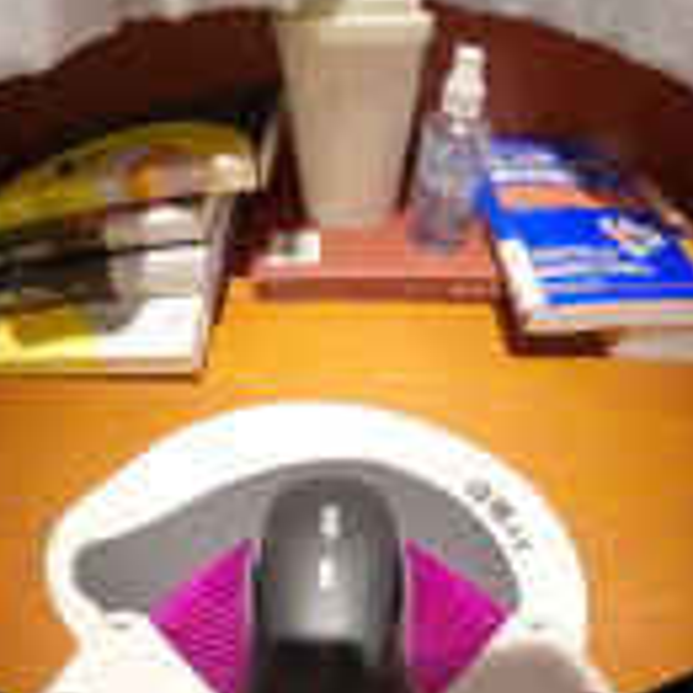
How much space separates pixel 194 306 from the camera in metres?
0.262

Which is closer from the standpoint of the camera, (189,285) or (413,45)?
(413,45)

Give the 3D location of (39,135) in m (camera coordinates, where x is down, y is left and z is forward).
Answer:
(-0.211, 0.294, 0.345)

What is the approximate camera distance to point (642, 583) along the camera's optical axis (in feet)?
0.606

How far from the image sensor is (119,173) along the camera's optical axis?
0.248m

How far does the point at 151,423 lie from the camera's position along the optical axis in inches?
9.58

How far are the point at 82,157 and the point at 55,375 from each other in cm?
15.7

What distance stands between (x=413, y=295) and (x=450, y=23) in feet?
0.755

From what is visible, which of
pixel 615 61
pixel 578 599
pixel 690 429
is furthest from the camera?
pixel 615 61

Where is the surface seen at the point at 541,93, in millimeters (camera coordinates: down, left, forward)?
(-225, -175, 342)

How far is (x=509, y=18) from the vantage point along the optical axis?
0.291 m

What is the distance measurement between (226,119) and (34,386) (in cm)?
22.3

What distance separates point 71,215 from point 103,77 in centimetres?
16.9

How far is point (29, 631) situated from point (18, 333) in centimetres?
19.2

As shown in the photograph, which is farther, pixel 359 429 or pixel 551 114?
pixel 551 114

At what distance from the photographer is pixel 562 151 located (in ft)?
1.167

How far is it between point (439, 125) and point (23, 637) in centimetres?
35.8

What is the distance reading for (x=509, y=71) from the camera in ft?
1.083

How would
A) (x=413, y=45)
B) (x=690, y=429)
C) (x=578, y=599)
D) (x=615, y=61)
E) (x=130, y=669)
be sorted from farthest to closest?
(x=615, y=61), (x=690, y=429), (x=413, y=45), (x=578, y=599), (x=130, y=669)

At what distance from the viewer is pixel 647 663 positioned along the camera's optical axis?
154 millimetres

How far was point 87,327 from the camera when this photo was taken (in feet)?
0.838

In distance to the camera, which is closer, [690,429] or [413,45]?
[413,45]

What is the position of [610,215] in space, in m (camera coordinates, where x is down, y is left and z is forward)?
(-0.097, -0.195, 0.294)
